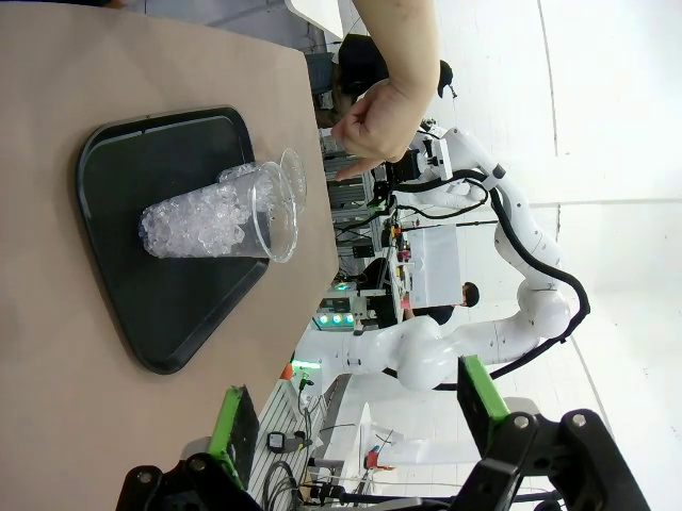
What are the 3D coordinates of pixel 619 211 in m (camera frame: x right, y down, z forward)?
(3.166, -0.763, 3.697)

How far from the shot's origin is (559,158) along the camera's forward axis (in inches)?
145.03

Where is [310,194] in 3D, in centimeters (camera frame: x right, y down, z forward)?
(-9.0, -18.8, 86.2)

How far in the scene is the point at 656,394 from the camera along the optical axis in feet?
8.449

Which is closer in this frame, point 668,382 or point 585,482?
point 585,482

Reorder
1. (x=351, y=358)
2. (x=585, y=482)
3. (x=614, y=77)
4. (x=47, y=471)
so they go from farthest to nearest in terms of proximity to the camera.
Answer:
1. (x=614, y=77)
2. (x=351, y=358)
3. (x=47, y=471)
4. (x=585, y=482)

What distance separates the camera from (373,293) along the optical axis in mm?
2857

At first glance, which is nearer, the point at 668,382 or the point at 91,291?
the point at 91,291

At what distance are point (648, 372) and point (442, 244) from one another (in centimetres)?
250.5

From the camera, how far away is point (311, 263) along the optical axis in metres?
0.859

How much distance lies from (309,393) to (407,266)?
1.971 meters

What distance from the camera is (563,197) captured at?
3872 mm

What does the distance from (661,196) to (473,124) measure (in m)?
2.477

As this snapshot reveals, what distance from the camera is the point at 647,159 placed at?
3.304 meters

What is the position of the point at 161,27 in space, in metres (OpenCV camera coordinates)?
(-0.225, -0.297, 0.350)

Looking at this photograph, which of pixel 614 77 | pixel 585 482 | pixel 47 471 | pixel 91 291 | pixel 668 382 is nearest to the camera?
pixel 585 482

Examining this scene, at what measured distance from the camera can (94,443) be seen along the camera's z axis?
275mm

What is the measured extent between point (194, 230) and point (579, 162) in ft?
14.543

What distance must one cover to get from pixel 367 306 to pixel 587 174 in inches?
116.06

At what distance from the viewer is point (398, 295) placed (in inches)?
111.06

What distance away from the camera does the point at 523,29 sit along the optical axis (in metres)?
3.166

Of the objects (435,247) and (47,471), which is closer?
(47,471)

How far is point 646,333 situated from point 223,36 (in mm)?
4551
